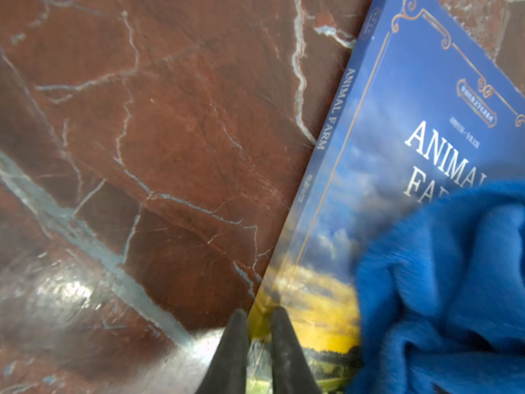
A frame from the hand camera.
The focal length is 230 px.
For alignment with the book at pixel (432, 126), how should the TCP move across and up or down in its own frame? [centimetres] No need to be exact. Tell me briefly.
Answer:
Shift 9 cm to the right and 6 cm up.
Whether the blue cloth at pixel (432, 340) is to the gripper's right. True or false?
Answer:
true
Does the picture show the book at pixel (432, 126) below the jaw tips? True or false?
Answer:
False.
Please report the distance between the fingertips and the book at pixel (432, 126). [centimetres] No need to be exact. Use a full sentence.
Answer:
The book at pixel (432, 126) is located 12 cm from the end effector's fingertips.
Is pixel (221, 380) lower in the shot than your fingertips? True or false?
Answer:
True.
